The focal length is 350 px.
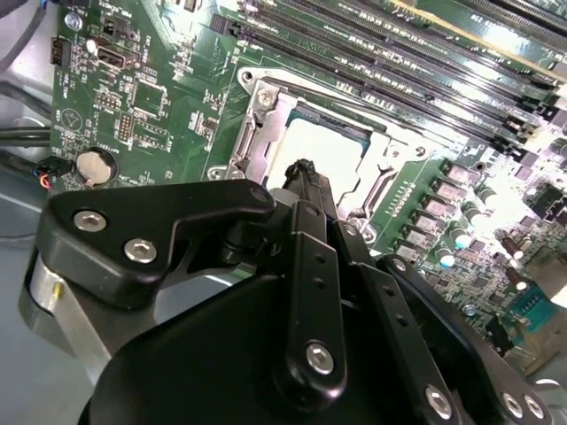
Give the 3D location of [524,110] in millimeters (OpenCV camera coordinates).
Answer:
(112, -46, 160)

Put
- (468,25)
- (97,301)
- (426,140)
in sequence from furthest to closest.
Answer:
1. (426,140)
2. (468,25)
3. (97,301)

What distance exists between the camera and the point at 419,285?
116 mm

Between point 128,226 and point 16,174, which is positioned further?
point 16,174

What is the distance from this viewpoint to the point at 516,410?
7.8cm

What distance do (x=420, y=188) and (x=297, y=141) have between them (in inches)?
2.83

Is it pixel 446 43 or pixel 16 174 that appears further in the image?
pixel 16 174

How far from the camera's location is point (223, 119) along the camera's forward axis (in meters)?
0.18

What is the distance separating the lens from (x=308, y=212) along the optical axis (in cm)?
12.3

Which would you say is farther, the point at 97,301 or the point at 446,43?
the point at 446,43

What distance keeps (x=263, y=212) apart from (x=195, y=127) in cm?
9.9

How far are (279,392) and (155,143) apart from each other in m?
0.17

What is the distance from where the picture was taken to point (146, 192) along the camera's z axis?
0.296 ft

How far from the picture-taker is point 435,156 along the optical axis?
18.0 centimetres

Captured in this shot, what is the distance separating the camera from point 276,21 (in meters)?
0.16

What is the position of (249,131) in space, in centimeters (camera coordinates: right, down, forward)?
(-1.7, -4.0, 17.8)

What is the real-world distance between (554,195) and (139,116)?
0.722ft

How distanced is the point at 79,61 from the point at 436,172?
194 millimetres

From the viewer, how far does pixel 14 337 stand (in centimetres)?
15.0

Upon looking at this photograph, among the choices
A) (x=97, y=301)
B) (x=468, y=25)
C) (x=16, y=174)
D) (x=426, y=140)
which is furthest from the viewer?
(x=16, y=174)

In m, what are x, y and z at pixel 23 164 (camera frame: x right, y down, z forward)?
(-0.169, -0.030, 0.226)

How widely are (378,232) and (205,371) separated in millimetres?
160

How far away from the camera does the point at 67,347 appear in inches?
3.10
